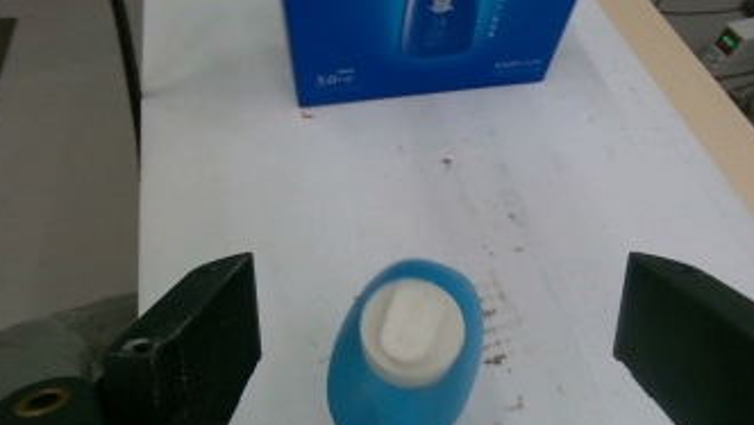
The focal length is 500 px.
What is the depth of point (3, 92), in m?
1.36
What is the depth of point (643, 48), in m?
0.56
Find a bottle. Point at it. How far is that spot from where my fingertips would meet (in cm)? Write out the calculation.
Where the fingertips would meet: at (431, 283), depth: about 11.2 cm
Bottle: at (405, 376), depth: about 14.4 cm
Ahead = object depth - fingertip depth = 14.4 - 11.2 = 3.2 cm
Right of the fingertips: about -0.5 cm
Down from the fingertips: about 2.9 cm
Straight-line distance = sqrt(ahead^2 + right^2 + down^2) = sqrt(3.2^2 + (-0.5)^2 + 2.9^2) = 4.3 cm
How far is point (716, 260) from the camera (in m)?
0.40
